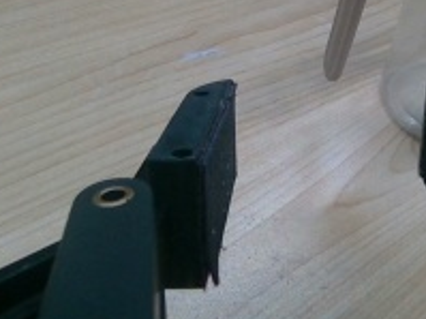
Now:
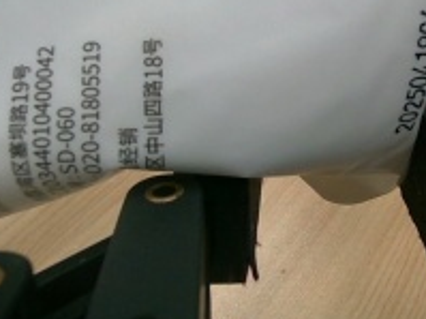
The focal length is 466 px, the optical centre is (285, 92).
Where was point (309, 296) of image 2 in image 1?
out of view
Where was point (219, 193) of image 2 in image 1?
on the gripper
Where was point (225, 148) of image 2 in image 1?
out of view
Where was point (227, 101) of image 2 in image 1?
out of view
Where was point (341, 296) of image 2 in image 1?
out of view
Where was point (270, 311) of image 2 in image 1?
out of view
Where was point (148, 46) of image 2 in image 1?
out of view
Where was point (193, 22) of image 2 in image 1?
out of view
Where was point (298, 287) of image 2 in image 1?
out of view
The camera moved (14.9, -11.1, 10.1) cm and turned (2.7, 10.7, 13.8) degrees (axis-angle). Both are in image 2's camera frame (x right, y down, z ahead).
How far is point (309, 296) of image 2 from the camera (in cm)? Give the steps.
Match in image 1: out of view, so can't triangulate
Estimated depth ~ 18.7 cm
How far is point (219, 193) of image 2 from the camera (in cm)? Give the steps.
Match in image 1: it moves with the camera, so can't triangulate
Estimated depth ~ 7.2 cm
